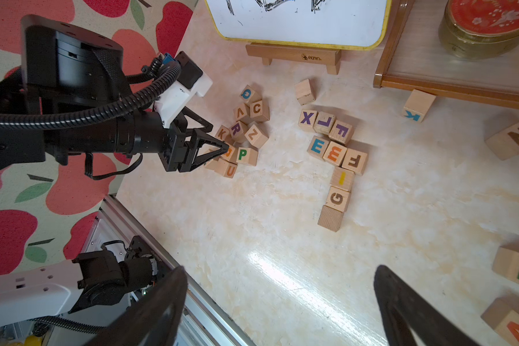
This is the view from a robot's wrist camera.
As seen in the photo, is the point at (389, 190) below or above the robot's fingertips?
Above
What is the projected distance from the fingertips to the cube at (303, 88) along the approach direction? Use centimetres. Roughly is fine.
About 32 centimetres
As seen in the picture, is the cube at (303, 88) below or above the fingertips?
Above
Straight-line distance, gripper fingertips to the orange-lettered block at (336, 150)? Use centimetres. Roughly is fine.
About 24 centimetres
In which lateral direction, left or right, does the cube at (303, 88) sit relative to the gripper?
Right
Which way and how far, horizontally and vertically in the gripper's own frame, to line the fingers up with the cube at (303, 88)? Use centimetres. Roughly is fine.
Right 4 centimetres and up 5 centimetres
